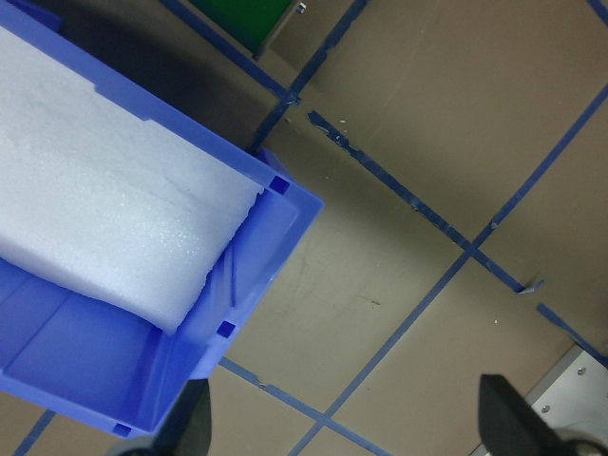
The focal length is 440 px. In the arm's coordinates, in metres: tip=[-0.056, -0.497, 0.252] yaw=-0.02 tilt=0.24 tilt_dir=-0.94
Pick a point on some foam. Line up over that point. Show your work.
Foam: at (119, 213)
Spot straight below the gripper: (279, 212)
Offset right in the image ≈ -0.130 m
Offset up in the image ≈ 0.014 m
Image right, in the arm's axes = (cos(yaw), sin(yaw)) = (cos(-0.02), sin(-0.02)) = (1.000, -0.020)
Image up, in the arm's axes = (-sin(yaw), cos(yaw)) = (0.020, 1.000)
Move = offset right · image right + offset up · image up = -0.130 · (1.000, -0.020) + 0.014 · (0.020, 1.000) = (-0.130, 0.017) m
Goal = tip + move = (-0.056, -0.497) + (-0.130, 0.017) = (-0.186, -0.480) m
Distance to move = √((-0.130)² + 0.017²) = 0.131 m
Lined up before moving (within 0.02 m)? 0.131 ≥ 0.02, so no
